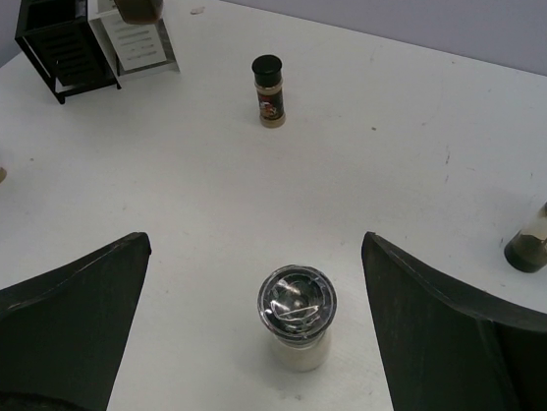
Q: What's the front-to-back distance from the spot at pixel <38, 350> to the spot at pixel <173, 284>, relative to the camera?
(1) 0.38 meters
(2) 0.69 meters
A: 1
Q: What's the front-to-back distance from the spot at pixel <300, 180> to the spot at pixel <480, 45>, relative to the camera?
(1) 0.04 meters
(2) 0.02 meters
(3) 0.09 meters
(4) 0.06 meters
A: 3
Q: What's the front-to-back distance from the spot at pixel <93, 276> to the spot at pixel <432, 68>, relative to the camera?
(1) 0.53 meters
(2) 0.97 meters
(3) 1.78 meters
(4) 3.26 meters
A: 1
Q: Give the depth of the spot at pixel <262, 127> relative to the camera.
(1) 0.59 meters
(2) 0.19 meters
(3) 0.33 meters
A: 1
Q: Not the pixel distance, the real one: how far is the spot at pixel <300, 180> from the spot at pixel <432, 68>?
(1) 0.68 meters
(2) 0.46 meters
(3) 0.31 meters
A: 3
